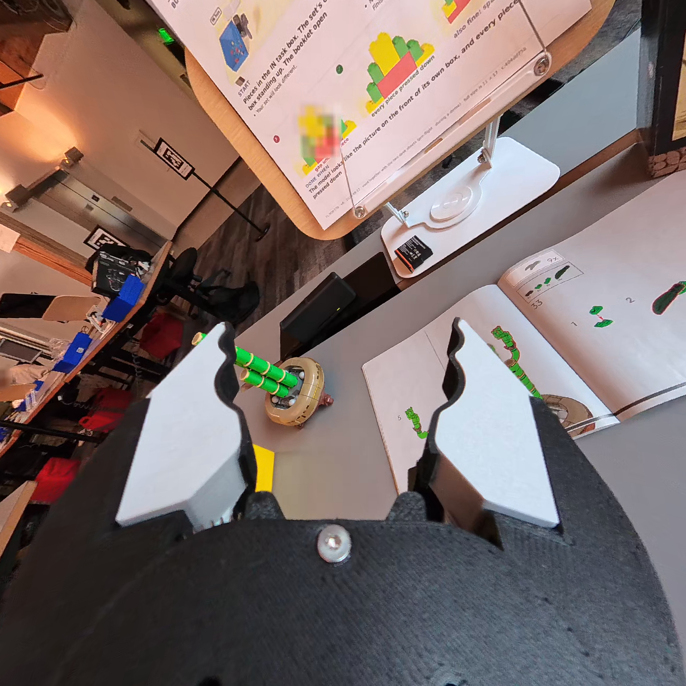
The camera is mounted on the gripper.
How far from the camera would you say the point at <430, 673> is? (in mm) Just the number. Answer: 38
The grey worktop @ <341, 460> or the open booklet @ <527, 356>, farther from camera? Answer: grey worktop
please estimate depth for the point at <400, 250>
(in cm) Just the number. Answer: 44.3
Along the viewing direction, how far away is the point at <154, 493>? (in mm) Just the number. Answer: 62
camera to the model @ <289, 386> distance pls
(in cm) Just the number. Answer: 39.5
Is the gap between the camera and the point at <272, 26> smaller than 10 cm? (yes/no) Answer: No.
